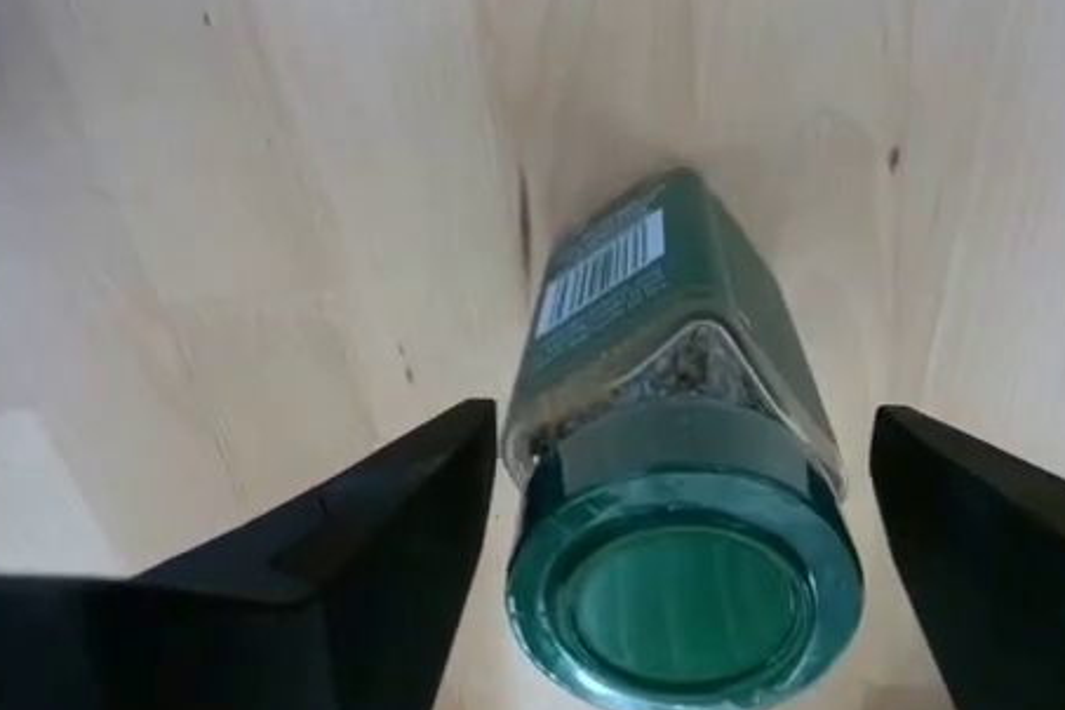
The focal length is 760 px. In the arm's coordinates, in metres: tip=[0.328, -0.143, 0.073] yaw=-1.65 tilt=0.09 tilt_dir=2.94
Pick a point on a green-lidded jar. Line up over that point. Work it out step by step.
Green-lidded jar: pixel (685, 591)
Where the gripper would land: (685, 438)
Offset right in the picture ≈ -0.002 m
Offset up in the picture ≈ 0.000 m
Picture right, in the arm's axes = (cos(yaw), sin(yaw)) = (cos(-1.65), sin(-1.65)) = (-0.079, -0.997)
Picture up, in the arm's axes = (-sin(yaw), cos(yaw)) = (0.997, -0.079)
Move = offset right × picture right + offset up × picture up = -0.002 × (-0.079, -0.997) + 0.000 × (0.997, -0.079) = (0.000, 0.002) m
New position = tip + move = (0.328, -0.143) + (0.000, 0.002) = (0.328, -0.141) m
Length of the move = √(0.000² + 0.002²) = 0.002 m
Lined up to begin with (within 0.02 m)? 0.002 < 0.02, so yes
